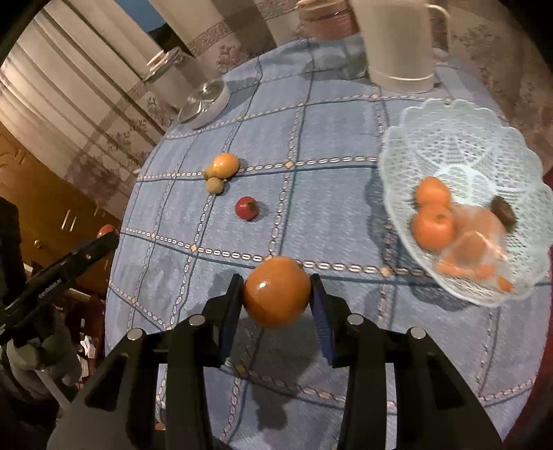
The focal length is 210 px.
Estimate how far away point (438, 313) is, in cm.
13.9
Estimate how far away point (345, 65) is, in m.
0.306
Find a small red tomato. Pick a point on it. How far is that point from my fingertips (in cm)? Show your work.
Where the fingertips would meet: at (276, 285), depth ~ 12.9 cm
Small red tomato: at (246, 208), depth ~ 25.4 cm
Forward = object depth - fingertip depth = 25.4 - 12.9 = 12.5 cm
Right of the fingertips ~ -3.4 cm
Down from the fingertips ~ -5.8 cm
Straight-line distance = sqrt(forward**2 + right**2 + down**2) = sqrt(12.5**2 + (-3.4)**2 + (-5.8)**2) = 14.2 cm
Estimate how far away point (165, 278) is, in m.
0.299
